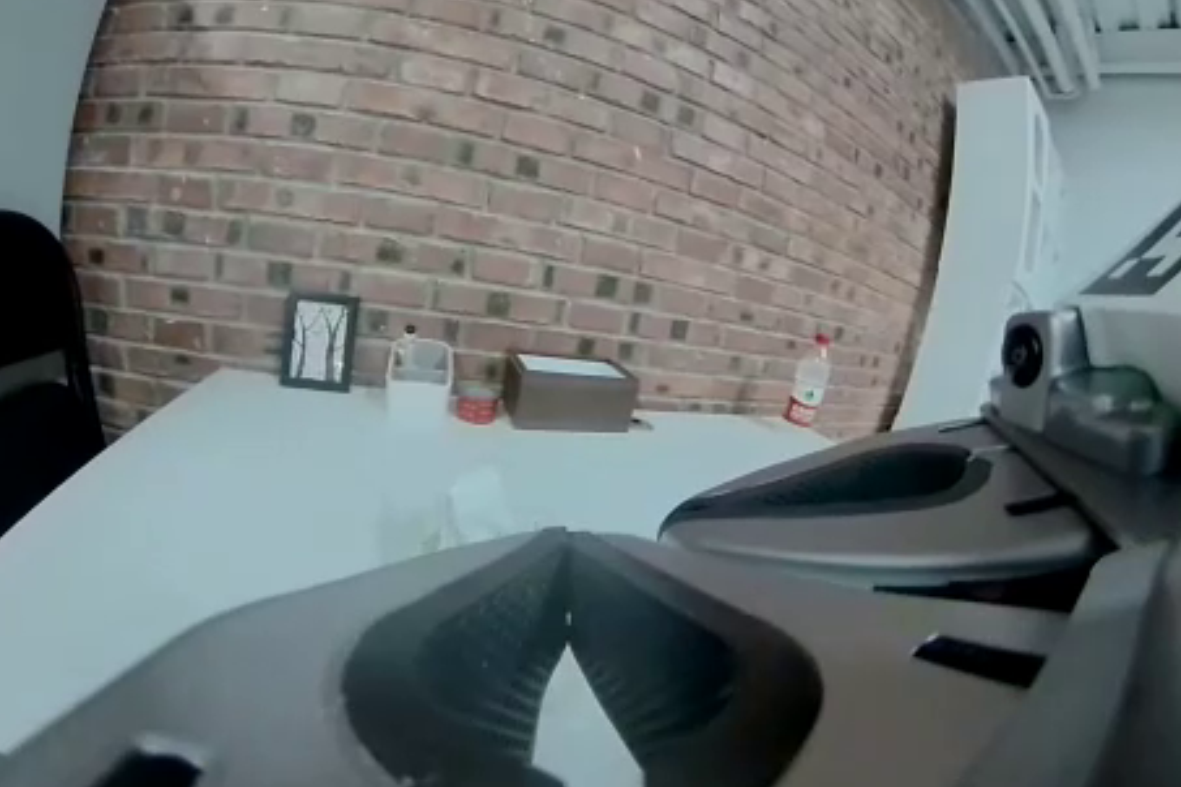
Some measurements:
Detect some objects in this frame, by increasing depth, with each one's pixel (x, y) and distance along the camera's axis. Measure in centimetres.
- clear plastic bag: [475, 506]; 25.6 cm
- black picture frame: [308, 360]; 55.2 cm
- red can: [475, 405]; 57.4 cm
- brown tissue box: [551, 392]; 58.8 cm
- clear plastic bottle: [812, 376]; 72.5 cm

